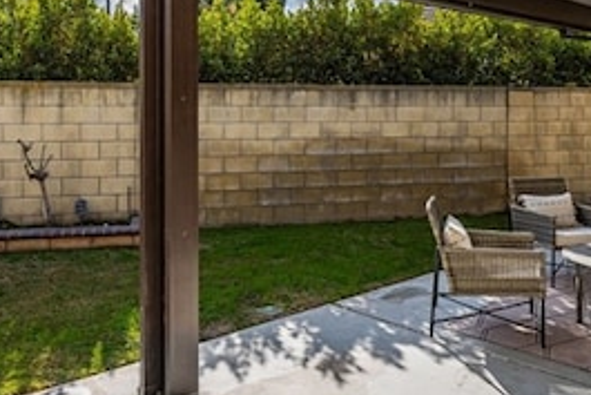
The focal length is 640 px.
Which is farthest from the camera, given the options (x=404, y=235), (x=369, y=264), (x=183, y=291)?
(x=404, y=235)

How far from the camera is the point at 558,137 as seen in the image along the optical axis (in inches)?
359

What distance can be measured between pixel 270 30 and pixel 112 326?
482cm

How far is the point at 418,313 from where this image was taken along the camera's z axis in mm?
4984

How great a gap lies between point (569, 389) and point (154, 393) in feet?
7.37

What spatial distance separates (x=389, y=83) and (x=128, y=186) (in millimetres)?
3834

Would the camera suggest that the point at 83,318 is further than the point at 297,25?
No

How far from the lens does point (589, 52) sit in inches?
384

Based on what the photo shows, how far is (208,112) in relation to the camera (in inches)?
299

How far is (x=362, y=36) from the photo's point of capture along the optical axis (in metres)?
8.55

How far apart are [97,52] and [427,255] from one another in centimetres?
444

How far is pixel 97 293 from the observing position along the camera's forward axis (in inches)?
210

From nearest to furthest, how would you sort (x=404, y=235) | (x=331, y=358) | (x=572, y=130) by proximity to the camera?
(x=331, y=358) → (x=404, y=235) → (x=572, y=130)

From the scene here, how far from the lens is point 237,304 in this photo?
5.11 metres

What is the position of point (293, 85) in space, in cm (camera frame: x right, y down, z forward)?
(-3, -142, 788)

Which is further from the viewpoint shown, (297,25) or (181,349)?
(297,25)

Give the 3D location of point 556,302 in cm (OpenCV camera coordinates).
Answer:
(205, 79, 524)

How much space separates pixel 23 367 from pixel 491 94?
6.90 metres

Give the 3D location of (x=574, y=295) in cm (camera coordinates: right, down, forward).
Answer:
(226, 76, 540)

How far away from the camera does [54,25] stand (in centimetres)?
726

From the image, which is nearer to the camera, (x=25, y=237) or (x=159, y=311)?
(x=159, y=311)

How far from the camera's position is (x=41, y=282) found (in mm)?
5591

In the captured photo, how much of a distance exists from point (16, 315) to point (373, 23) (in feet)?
19.0
